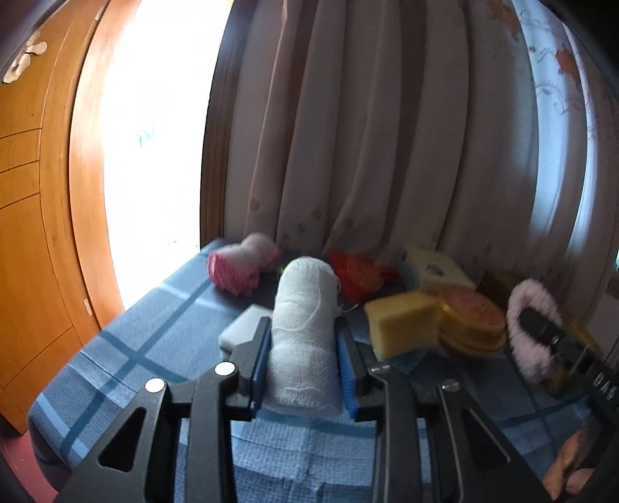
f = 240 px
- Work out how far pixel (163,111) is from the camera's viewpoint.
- It's roughly 1.813 m from the lens.
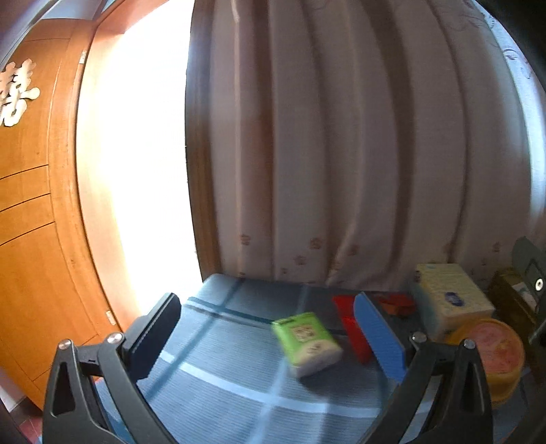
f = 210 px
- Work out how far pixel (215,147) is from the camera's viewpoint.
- It's roughly 0.339 m from the lens.
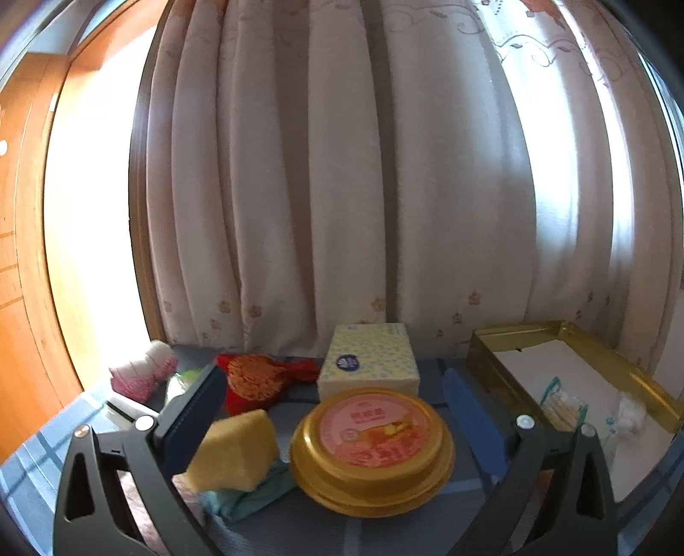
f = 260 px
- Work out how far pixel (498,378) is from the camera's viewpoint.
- It's roughly 0.224 m from the lens.
